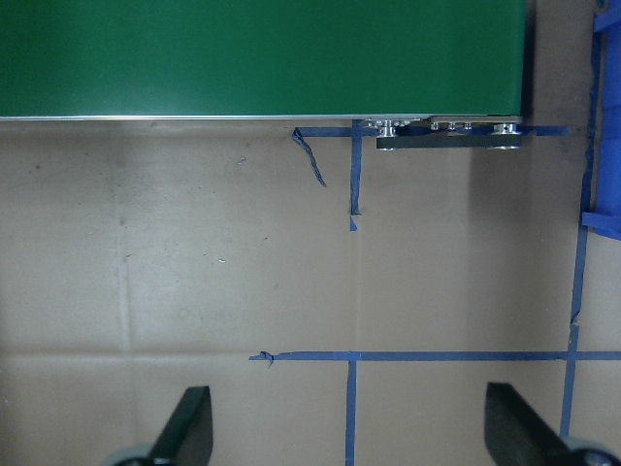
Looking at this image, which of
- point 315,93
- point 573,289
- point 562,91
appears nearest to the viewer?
point 315,93

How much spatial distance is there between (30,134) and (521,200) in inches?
20.06

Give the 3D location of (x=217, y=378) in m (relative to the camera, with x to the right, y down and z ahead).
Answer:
(-0.104, 0.160, 0.496)

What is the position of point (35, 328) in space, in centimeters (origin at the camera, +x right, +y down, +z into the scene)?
(-30.2, 10.4, 49.0)

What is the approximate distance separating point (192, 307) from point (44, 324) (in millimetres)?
164

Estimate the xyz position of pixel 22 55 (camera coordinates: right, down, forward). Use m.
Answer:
(-0.249, -0.152, 0.385)

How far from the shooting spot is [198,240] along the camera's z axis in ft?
1.560

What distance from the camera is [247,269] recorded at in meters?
0.479

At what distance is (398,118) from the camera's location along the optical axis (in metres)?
0.391

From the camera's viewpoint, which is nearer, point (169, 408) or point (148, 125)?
point (148, 125)

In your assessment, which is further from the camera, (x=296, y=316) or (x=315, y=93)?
(x=296, y=316)

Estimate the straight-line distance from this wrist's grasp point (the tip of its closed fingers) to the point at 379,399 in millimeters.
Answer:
366

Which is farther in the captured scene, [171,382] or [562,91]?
[171,382]

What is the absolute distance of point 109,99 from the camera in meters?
0.388

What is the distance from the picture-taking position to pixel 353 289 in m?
0.481

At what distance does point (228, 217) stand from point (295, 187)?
0.077 m

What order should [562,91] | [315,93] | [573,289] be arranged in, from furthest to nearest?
[573,289] > [562,91] > [315,93]

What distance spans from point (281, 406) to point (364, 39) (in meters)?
0.383

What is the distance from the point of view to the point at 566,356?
489 mm

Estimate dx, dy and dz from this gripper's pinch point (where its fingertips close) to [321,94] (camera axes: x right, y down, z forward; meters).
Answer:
(-0.004, -0.176, 0.226)

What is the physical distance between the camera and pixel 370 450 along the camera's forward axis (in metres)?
0.507

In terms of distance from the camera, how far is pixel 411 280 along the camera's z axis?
0.479 meters

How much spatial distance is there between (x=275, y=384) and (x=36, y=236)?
30.0 centimetres

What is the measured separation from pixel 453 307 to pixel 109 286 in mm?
369

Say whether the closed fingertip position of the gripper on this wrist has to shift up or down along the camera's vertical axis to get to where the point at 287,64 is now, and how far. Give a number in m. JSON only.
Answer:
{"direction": "up", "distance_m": 0.201}

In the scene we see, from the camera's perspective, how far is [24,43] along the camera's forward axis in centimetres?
38.4

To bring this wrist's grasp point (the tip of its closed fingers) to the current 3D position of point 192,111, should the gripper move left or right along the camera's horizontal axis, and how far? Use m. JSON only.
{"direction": "left", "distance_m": 0.115}
